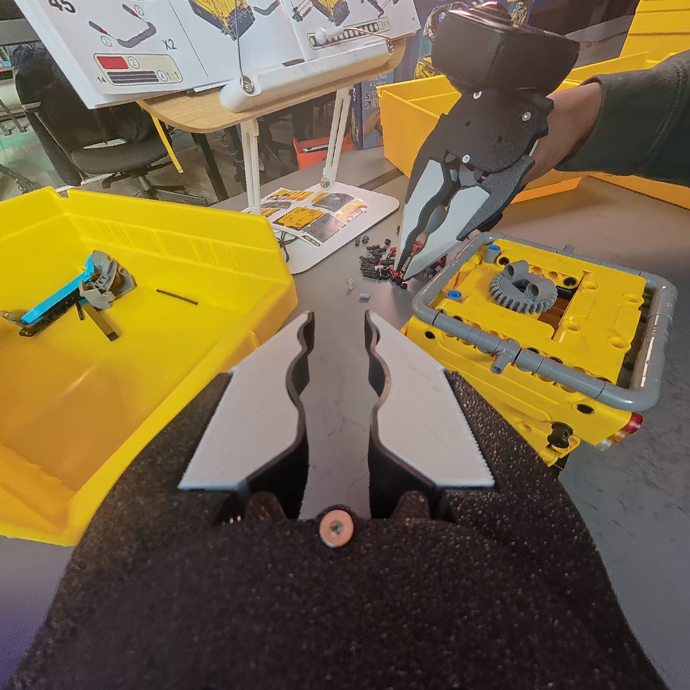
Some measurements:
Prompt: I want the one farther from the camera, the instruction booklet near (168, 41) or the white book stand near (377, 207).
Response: white book stand

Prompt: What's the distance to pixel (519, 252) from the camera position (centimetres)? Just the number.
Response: 15.6

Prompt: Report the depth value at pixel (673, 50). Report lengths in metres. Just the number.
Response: 0.482

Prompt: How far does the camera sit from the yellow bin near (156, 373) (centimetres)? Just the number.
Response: 25.1

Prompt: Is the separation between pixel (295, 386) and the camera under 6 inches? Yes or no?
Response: Yes

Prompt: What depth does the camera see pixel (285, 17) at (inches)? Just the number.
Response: 9.5

